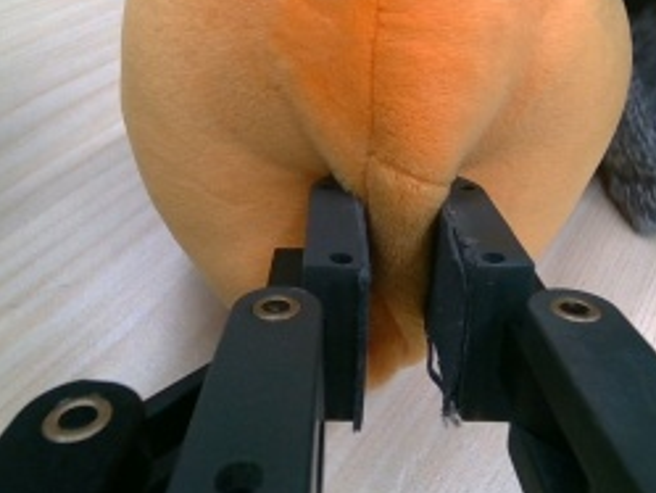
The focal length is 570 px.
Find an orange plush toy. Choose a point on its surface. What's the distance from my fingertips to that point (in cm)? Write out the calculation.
Where the fingertips would meet: pixel (391, 230), depth ≈ 11.4 cm
Orange plush toy: pixel (378, 30), depth ≈ 8.0 cm
Forward = object depth - fingertip depth = 8.0 - 11.4 = -3.4 cm
Right of the fingertips ≈ -0.5 cm
Down from the fingertips ≈ -3.0 cm
Straight-line distance = sqrt(forward^2 + right^2 + down^2) = sqrt((-3.4)^2 + (-0.5)^2 + (-3.0)^2) = 4.6 cm
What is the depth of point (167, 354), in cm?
15.3
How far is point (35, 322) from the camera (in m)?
0.15
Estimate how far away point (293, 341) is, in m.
0.06
